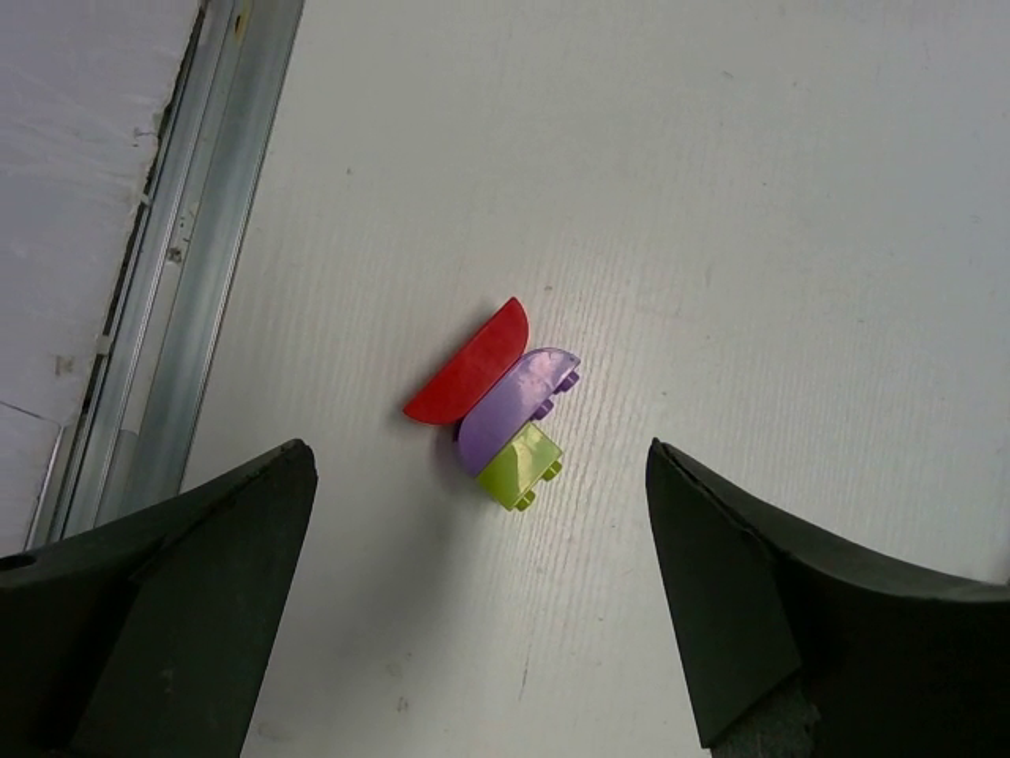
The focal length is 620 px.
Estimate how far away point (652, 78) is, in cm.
29.9
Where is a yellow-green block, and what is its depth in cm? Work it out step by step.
Pixel: (531, 458)
Edge pixels: (495, 498), (550, 440)
Size in the image = √((550 − 495)² + (498 − 440)²) = 80 px
Actual size ≈ 3.1 cm
Distance = focal length × actual size / size in the image = 620 × 3.1 / 80 = 24.0 cm
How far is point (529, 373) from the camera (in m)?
0.246
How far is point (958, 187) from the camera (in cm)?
32.0
